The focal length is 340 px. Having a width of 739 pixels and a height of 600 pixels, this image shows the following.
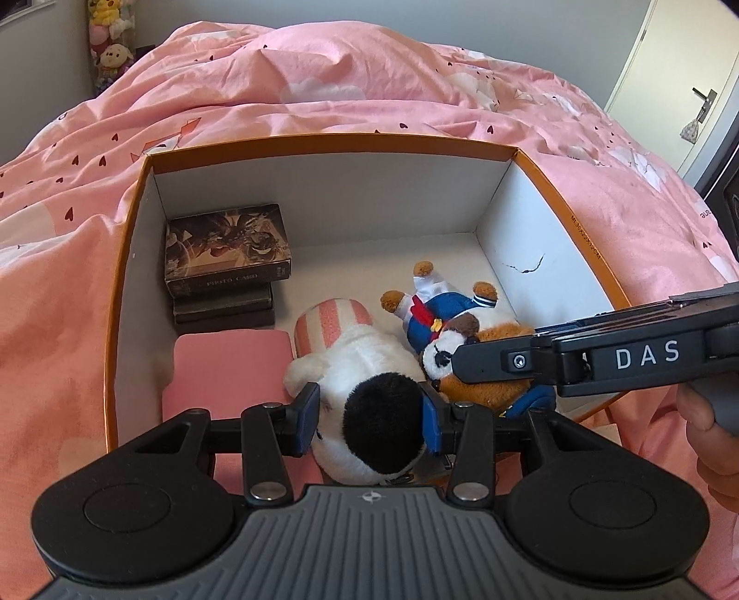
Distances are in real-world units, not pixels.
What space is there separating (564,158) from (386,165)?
0.272 metres

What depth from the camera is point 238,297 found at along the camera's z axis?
0.209 metres

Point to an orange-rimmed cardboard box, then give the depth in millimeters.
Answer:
(572, 223), 217 millimeters

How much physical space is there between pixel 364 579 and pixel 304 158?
0.221m

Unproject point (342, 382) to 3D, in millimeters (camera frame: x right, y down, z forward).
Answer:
(-12, 32, 146)

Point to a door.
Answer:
(683, 69)

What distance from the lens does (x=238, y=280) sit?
8.08 inches

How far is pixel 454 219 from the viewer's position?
0.305 m

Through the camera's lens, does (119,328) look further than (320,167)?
No

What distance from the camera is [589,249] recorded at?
20.9cm

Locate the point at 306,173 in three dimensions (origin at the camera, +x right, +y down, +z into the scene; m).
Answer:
(-0.043, -0.091, 0.218)

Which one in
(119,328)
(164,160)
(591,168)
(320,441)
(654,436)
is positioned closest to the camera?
(119,328)

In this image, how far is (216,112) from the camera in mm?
365

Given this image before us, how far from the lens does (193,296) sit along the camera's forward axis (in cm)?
20.1

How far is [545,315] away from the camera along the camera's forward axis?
10.22 inches

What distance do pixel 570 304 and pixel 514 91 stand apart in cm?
72.7

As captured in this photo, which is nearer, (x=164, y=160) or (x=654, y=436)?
(x=164, y=160)

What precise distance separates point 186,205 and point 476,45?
5.939ft

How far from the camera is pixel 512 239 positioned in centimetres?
28.3
